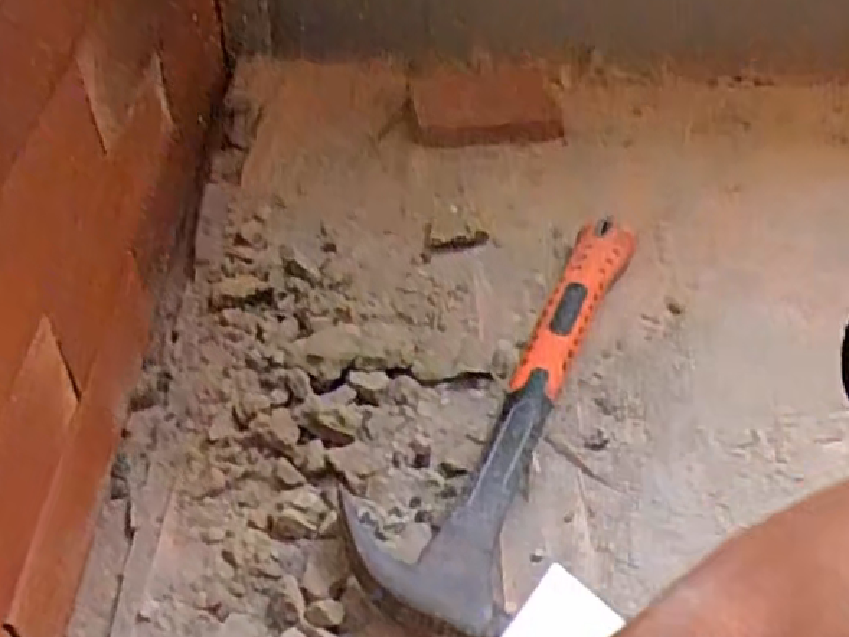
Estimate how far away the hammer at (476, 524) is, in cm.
53.5
